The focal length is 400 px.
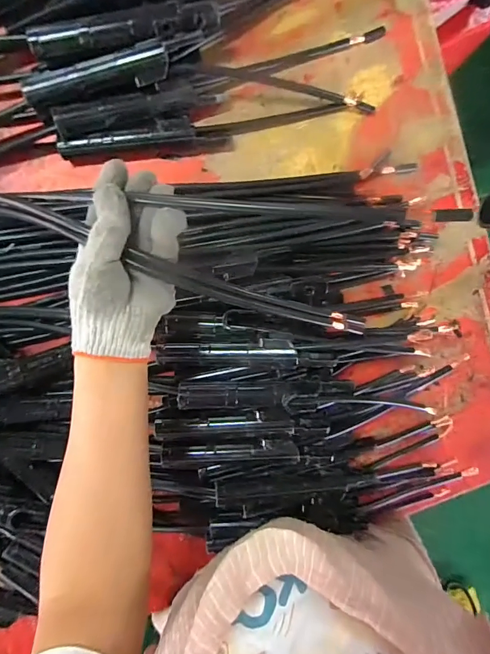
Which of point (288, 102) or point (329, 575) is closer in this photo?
point (329, 575)

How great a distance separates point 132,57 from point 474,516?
2.074 metres

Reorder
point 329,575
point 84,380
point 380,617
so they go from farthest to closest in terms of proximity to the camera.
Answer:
point 84,380 > point 329,575 > point 380,617

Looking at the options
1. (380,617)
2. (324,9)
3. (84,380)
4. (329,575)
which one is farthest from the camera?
(324,9)

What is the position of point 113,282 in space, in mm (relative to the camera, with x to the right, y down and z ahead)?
(-104, -35, 321)

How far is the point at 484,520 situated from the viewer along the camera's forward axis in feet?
5.728

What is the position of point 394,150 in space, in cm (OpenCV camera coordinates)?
(19.2, -22.5, 51.8)

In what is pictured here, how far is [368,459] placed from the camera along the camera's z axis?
0.563m

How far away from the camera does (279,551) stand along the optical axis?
27.7cm

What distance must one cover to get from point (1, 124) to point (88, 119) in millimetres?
97

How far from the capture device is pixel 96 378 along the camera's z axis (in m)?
0.331

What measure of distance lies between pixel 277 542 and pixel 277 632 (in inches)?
1.93

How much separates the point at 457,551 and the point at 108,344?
2.048m

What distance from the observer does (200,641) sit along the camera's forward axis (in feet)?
0.750

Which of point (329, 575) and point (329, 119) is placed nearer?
point (329, 575)

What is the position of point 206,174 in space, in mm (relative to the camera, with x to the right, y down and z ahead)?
(-48, -189, 501)

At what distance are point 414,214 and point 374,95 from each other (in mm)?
154

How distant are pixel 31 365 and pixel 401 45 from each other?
22.90 inches

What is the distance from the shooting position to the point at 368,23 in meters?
0.492

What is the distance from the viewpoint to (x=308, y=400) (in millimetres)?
445

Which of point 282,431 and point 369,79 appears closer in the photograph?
point 282,431

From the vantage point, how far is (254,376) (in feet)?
1.429

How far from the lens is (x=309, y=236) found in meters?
0.499
